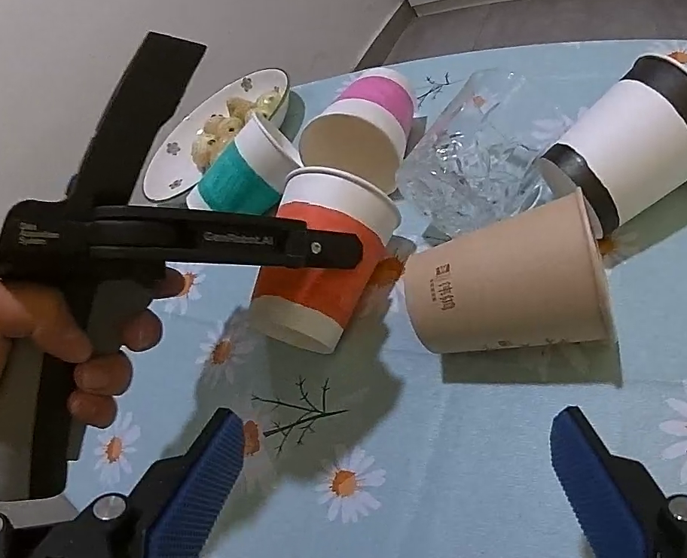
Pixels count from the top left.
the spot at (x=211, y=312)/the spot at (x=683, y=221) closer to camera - the spot at (x=683, y=221)
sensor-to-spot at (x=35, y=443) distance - 163 mm
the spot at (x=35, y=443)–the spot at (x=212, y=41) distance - 921 mm
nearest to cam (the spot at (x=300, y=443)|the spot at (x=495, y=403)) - the spot at (x=495, y=403)
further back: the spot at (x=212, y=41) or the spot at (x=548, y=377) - the spot at (x=212, y=41)
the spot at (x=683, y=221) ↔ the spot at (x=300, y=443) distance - 250 mm
